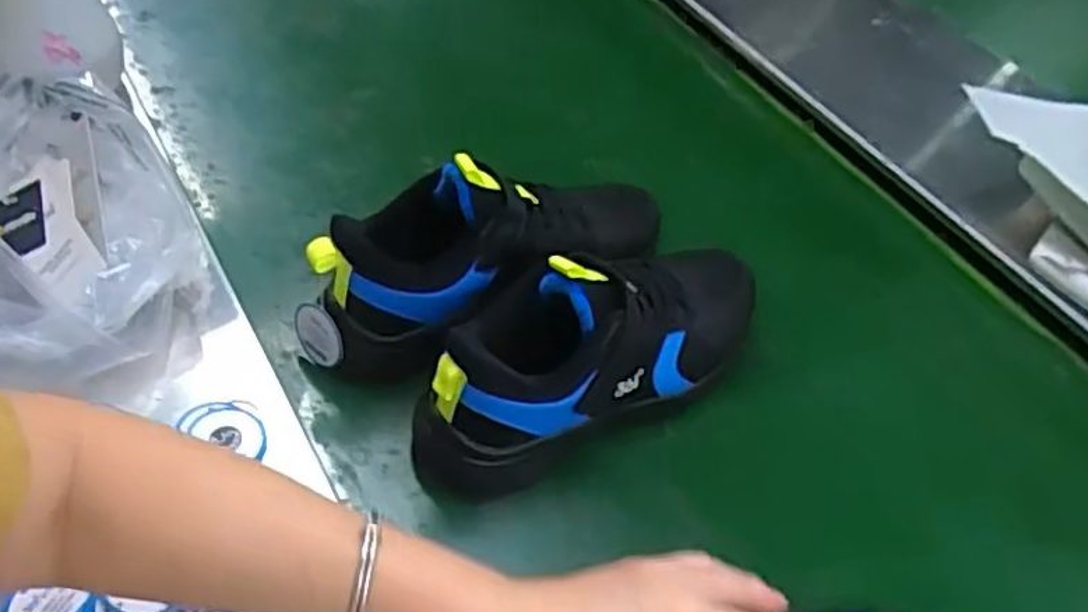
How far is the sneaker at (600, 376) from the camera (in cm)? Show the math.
Opposite edges: (410, 441), (749, 267)
True size parallel to the image plane ≈ 25.4 cm
Size in pixels = √((749 - 410)² + (441 - 267)²) = 381 px
Focal length ≈ 860 px
Distance from the camera = focal length × true size / size in pixels = 860 × 25.4 / 381 = 57.3 cm
